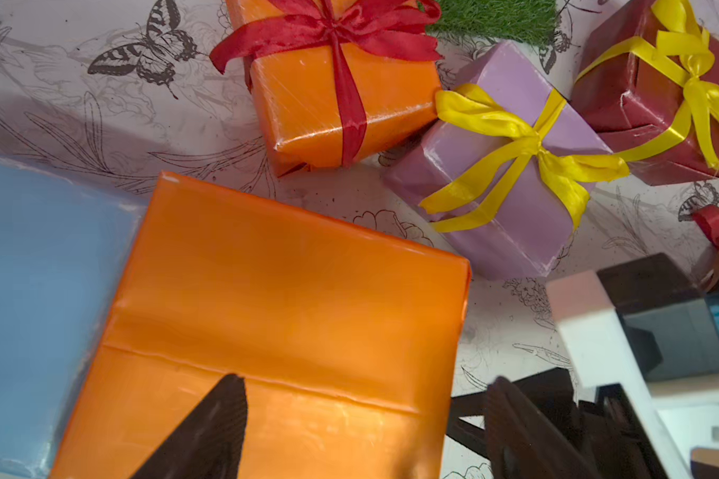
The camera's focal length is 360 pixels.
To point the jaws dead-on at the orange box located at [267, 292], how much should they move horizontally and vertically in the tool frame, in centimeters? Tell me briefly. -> You'd move 5.1 cm left and 3.4 cm down.
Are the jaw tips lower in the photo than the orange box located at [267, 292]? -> Yes.
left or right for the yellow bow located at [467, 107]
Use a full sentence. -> In this image, the yellow bow located at [467, 107] sits on the gripper's right.
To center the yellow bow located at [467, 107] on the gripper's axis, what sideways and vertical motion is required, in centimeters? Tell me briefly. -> Go 7.2 cm right and 2.5 cm up.
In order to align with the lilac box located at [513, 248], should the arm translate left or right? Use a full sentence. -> Compared with the jaws, the lilac box located at [513, 248] is off to the right.
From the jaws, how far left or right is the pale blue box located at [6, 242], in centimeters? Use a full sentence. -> The horizontal offset in the image from the tool tip to the pale blue box located at [6, 242] is 18.4 cm left.
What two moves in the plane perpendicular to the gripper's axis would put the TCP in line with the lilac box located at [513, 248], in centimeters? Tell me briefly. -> Move the gripper 10.7 cm right and 6.2 cm down.
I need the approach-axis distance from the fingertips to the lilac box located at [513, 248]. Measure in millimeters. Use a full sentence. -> The lilac box located at [513, 248] lies ahead of the gripper tips, along the gripper axis, by 152 mm.
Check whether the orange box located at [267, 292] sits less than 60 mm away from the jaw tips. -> no
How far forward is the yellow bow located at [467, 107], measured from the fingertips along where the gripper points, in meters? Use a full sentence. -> The gripper's remaining advance to be level with the yellow bow located at [467, 107] is 0.193 m.
